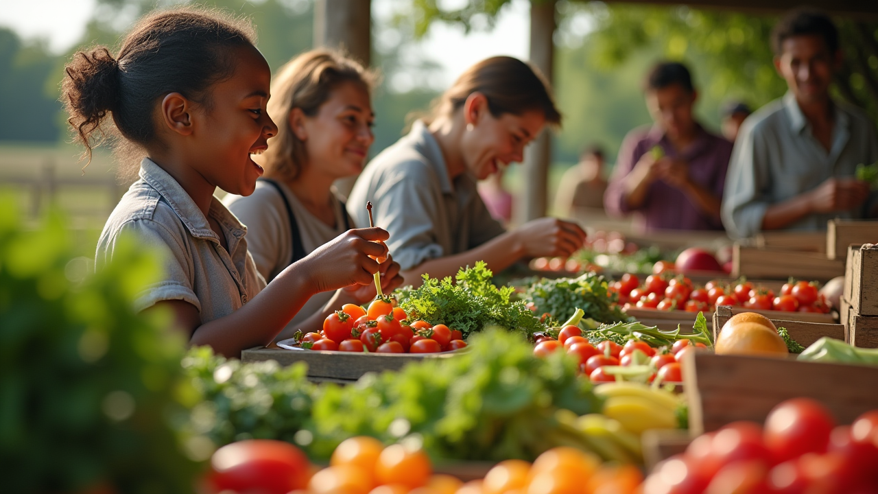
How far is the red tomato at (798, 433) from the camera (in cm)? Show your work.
Opposite edges: (764, 426), (833, 426)
True span ≈ 11.0 cm
Span in the image = 833 - 764 = 69 px
Focal length ≈ 790 px
Distance = focal length · true span / span in the image = 790 · 11.0 / 69 = 125.9 cm
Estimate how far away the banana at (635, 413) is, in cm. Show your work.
Opposite edges: (606, 400), (675, 427)
True span ≈ 15.7 cm
Span in the image = √((675 - 606)² + (427 - 400)²) = 74 px
Distance = focal length · true span / span in the image = 790 · 15.7 / 74 = 167.6 cm
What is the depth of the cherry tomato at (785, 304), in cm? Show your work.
Opposite edges: (772, 303), (798, 303)
True span ≈ 12.3 cm
Span in the image = 798 - 772 = 26 px
Distance = focal length · true span / span in the image = 790 · 12.3 / 26 = 373.7 cm
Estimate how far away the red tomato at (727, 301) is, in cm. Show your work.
Opposite edges: (714, 303), (737, 300)
True span ≈ 11.4 cm
Span in the image = √((737 - 714)² + (303 - 300)²) = 23 px
Distance = focal length · true span / span in the image = 790 · 11.4 / 23 = 391.6 cm
